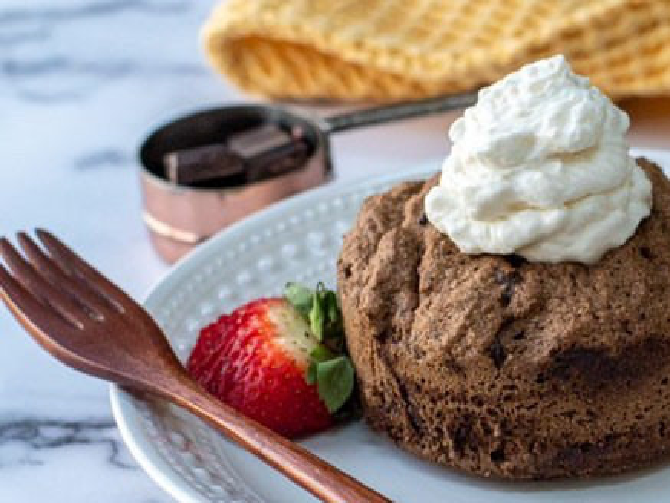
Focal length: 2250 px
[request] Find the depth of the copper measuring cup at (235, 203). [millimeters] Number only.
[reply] 654
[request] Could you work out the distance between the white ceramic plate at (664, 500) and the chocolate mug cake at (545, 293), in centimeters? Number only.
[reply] 5.9
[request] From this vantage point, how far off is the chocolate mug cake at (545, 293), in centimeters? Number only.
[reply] 54.4
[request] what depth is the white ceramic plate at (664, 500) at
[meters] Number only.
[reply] 0.552
